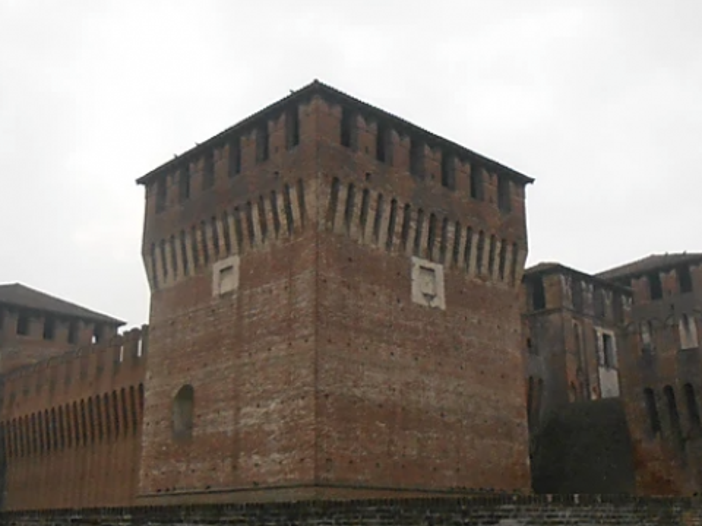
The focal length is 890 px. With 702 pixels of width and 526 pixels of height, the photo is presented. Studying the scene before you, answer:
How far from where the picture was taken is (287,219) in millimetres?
19810

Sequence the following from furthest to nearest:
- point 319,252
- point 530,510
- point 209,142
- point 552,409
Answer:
point 552,409
point 209,142
point 319,252
point 530,510

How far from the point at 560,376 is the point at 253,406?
1802cm

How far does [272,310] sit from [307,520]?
28.2 ft

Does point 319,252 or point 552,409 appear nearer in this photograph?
point 319,252

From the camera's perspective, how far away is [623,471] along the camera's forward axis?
25979 mm

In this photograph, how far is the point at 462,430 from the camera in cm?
2109

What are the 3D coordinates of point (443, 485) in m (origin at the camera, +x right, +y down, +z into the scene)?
(2.10, 5.04, 20.08)

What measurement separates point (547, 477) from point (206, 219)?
13.7 meters

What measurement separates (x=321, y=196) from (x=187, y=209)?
5.27m

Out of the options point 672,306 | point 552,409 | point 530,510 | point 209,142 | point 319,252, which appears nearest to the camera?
point 530,510

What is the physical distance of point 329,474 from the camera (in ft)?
58.0

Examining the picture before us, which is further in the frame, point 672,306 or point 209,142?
point 672,306

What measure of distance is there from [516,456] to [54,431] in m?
18.7

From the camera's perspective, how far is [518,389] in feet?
76.5

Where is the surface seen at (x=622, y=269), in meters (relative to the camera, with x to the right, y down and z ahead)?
(12.27, 0.30, 40.10)

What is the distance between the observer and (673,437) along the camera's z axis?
24.9 metres

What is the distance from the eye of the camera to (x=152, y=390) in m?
22.9

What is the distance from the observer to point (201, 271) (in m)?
22.2

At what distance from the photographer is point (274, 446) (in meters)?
18.4

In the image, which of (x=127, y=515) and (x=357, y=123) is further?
(x=357, y=123)

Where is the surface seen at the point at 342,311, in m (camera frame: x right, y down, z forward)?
(-0.17, 1.05, 19.08)

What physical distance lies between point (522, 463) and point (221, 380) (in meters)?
8.06
